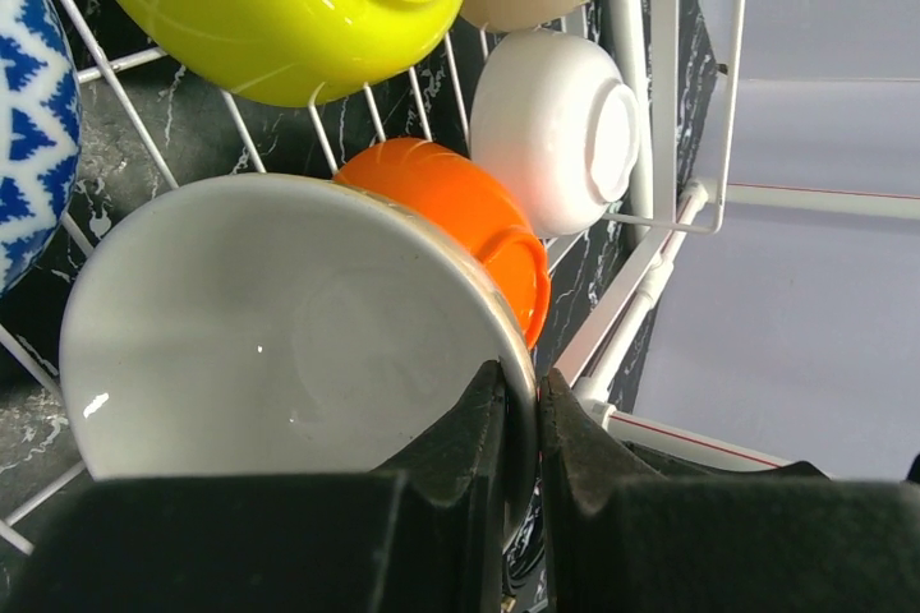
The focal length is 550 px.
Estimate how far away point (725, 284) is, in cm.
78.9
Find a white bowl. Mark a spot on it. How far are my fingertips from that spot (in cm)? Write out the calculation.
Where the fingertips would meet: at (523, 377), depth ~ 14.9 cm
White bowl: at (555, 128), depth ~ 24.8 cm
Forward = object depth - fingertip depth = 24.8 - 14.9 = 9.9 cm
Right of the fingertips ~ 1.3 cm
Down from the fingertips ~ -10.0 cm
Total distance = sqrt(forward**2 + right**2 + down**2) = sqrt(9.9**2 + 1.3**2 + (-10.0)**2) = 14.1 cm
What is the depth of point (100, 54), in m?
0.163
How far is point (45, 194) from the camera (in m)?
0.099
